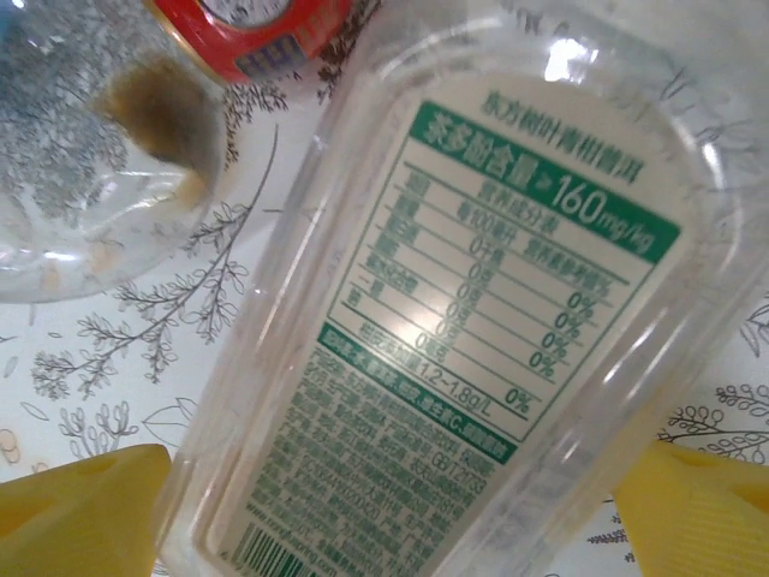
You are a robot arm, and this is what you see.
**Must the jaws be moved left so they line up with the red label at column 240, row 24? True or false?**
true

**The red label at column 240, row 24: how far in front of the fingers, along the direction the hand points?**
roughly 21 millimetres

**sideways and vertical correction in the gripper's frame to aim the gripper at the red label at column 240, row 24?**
26 millimetres to the left, then 79 millimetres up

